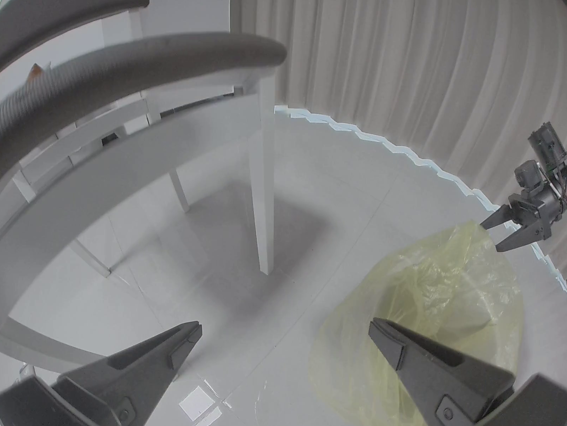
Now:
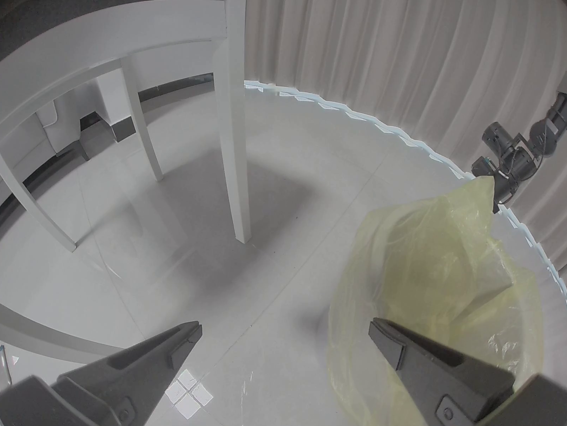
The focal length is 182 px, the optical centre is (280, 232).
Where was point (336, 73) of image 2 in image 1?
[345, 96]
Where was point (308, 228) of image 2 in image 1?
[323, 260]
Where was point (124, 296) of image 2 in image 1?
[161, 320]
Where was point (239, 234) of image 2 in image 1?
[264, 267]
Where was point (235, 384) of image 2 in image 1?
[261, 395]
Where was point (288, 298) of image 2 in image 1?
[306, 323]
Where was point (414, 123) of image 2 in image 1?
[422, 142]
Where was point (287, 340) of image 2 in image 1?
[305, 358]
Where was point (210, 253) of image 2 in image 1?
[238, 283]
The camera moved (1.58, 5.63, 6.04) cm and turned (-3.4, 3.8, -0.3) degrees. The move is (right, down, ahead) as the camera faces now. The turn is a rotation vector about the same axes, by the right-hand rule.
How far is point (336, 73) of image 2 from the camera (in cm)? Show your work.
Same point in image 1: (345, 96)
Lens distortion: too large to triangulate
Estimated depth ≈ 94.5 cm
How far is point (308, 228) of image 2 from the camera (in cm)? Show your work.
Same point in image 1: (323, 260)
Lens distortion: small
Without the rotation = (323, 260) rotated by (3.4, -3.8, 0.3) degrees = (310, 249)
Shift in y = 249 - 228 = 21 px
Pixels from centre = 249 - 232 = 17 px
Depth = (focal length × move down - pixels from centre × move ahead) / shift = (182 × 5.63 - 17 × 6.04) / 21 = (1024.66 - 102.68) / 21 = 921.98 / 21 = 43.9 cm
